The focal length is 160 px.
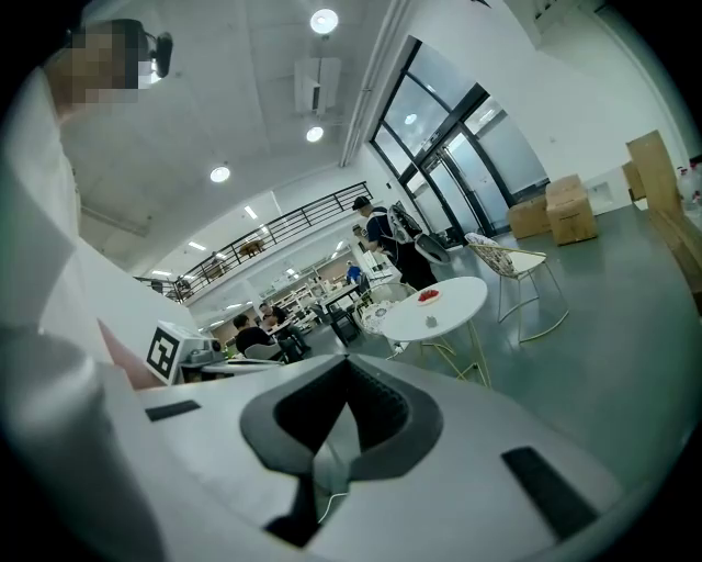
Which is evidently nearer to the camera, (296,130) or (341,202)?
(296,130)

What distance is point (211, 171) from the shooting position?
11.570ft

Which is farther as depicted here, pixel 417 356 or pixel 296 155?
pixel 296 155

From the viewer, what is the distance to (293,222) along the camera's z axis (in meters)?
5.17

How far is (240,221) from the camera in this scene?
4.90 meters

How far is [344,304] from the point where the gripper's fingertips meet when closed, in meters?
3.40

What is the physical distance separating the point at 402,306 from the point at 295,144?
6.08m

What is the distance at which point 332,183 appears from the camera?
5536 millimetres

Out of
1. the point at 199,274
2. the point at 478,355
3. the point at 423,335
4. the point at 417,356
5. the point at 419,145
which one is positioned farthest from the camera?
the point at 199,274

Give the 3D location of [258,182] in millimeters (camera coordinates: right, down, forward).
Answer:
(-3015, -3119, 4576)

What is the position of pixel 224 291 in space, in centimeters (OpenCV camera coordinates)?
(-400.6, 42.4, 451.5)

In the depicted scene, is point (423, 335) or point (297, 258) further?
point (297, 258)

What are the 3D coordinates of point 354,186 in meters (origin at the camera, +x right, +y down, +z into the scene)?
(0.157, -3.391, 5.644)

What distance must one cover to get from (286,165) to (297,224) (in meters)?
2.11

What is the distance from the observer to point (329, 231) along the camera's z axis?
17.399 feet

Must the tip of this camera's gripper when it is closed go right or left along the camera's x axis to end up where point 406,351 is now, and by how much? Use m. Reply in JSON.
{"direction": "right", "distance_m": 0.556}

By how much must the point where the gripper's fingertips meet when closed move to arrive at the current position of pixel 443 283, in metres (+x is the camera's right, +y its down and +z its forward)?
(0.510, -0.022, 0.720)

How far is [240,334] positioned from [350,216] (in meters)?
4.80

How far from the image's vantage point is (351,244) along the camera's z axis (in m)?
5.69

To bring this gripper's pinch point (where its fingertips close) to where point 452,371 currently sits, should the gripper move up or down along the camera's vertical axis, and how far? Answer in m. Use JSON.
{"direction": "down", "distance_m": 0.610}

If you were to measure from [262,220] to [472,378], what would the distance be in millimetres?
6272

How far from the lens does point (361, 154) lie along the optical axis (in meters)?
5.12

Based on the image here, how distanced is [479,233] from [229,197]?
7.28 metres

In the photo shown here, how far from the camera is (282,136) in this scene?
387.7cm

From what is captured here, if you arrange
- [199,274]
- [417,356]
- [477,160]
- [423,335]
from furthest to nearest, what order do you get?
[199,274] → [477,160] → [417,356] → [423,335]

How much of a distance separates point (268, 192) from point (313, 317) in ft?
14.51

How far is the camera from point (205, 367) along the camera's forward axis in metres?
0.16
